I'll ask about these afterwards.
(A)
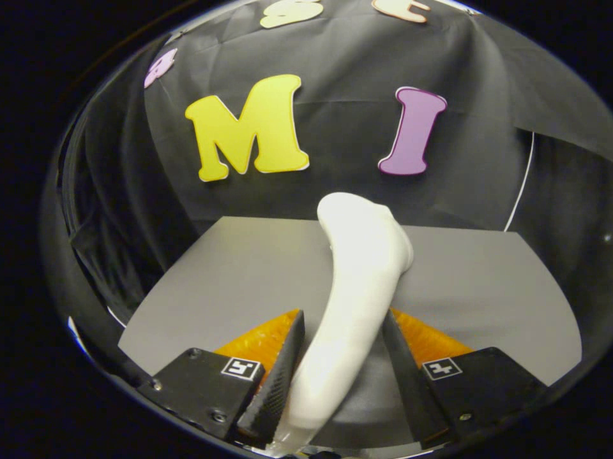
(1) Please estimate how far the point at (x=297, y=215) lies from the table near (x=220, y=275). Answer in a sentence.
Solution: That's roughly 432 millimetres.
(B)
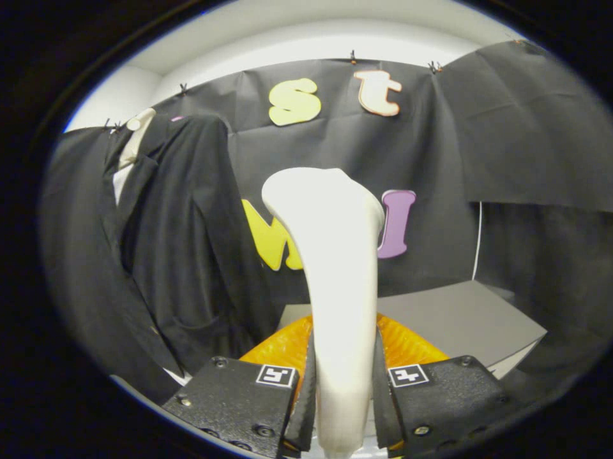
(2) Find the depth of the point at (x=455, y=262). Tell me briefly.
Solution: 680 millimetres from the camera.
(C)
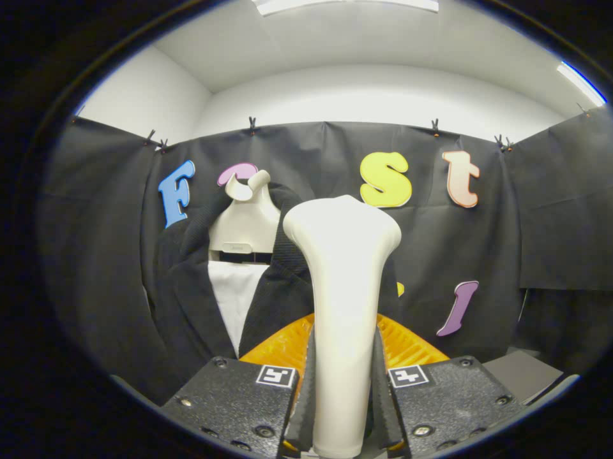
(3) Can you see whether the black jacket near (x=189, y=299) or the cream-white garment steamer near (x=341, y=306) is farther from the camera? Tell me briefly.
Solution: the black jacket
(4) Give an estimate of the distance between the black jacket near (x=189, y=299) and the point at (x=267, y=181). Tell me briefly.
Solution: Looks like 235 millimetres.
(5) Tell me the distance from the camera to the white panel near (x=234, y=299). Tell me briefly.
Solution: 244 millimetres, roughly.
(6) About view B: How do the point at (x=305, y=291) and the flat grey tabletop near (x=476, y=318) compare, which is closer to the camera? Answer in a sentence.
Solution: The flat grey tabletop near (x=476, y=318) is closer.
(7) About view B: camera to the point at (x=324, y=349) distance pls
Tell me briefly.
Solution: Around 95 millimetres.
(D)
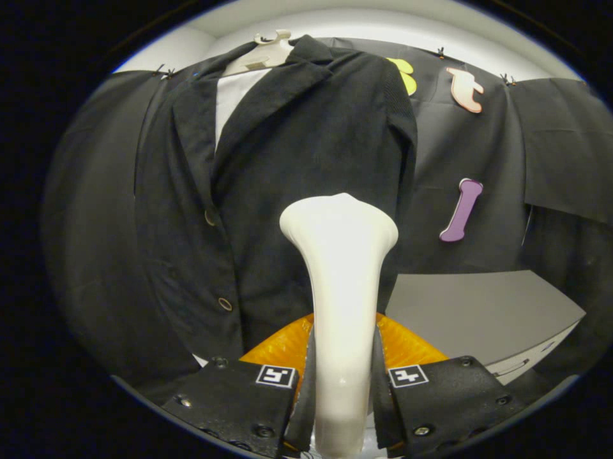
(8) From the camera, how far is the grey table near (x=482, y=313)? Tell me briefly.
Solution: 243 millimetres from the camera.
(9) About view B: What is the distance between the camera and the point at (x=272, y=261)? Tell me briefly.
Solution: Close to 717 millimetres.
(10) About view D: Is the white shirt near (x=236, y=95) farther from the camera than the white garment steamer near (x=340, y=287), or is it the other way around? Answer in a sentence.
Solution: It would be the white shirt.
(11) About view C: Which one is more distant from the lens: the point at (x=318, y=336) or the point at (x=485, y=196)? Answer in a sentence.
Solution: The farther one is the point at (x=485, y=196).
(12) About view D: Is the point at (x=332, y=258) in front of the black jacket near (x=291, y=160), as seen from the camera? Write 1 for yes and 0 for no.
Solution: 1
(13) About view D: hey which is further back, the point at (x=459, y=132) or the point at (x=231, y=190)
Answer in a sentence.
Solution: The more distant is the point at (x=459, y=132).
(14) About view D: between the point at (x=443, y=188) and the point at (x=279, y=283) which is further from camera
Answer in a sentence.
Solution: The point at (x=443, y=188) is further.
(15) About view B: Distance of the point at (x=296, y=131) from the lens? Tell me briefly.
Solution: 652 millimetres or so.
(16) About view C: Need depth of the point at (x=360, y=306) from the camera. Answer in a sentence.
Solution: It's 107 millimetres away.
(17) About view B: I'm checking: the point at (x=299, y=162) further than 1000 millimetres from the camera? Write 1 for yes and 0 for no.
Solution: 0
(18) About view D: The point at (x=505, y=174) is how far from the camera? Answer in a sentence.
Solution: It's 509 millimetres away.
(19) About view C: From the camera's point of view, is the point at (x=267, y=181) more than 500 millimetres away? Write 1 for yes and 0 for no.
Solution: 0
